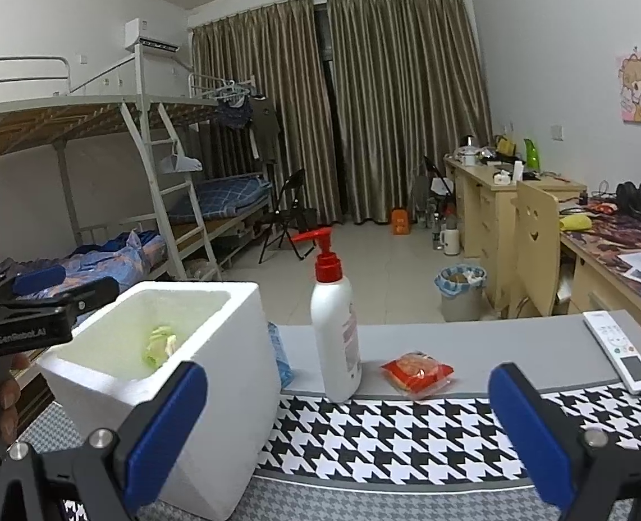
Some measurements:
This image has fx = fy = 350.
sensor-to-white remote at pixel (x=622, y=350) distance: 1 ft
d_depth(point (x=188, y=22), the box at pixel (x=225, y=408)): 10 ft
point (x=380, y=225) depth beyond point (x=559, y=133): 7 ft
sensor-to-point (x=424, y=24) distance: 10 ft
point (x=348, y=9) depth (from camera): 10 ft
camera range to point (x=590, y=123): 4 ft
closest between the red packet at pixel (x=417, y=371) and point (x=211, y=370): point (x=211, y=370)
